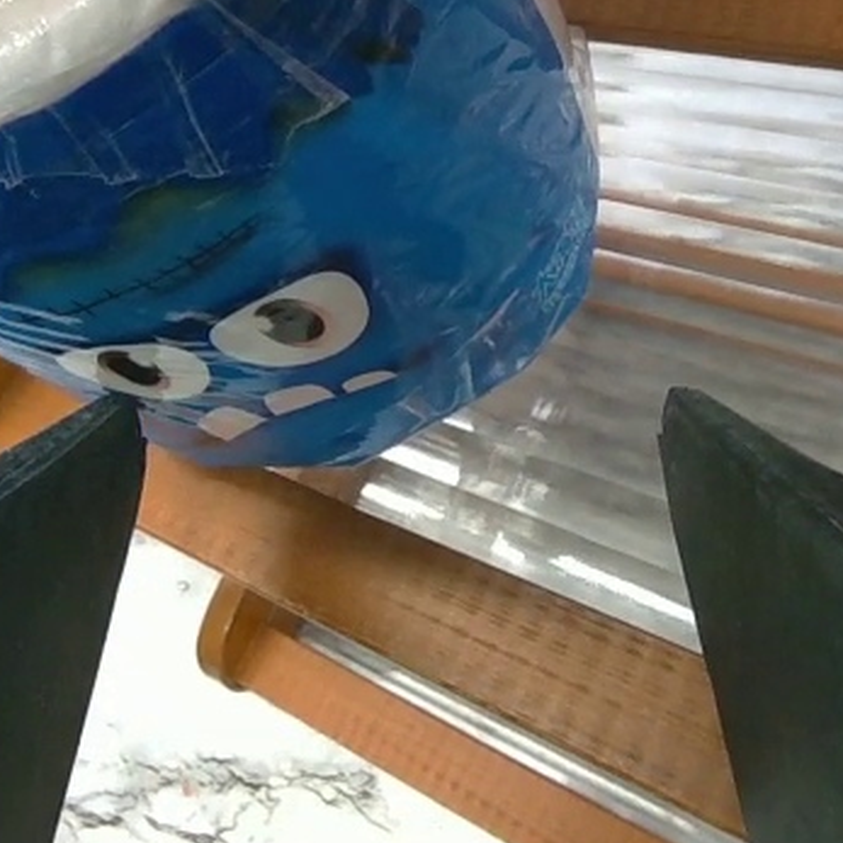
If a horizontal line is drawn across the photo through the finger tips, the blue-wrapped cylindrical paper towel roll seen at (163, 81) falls above it.
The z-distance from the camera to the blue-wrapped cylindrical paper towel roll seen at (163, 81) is 0.095 metres.
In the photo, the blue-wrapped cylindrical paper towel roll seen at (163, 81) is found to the left of the gripper.
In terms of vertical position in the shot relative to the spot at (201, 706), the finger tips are further up.
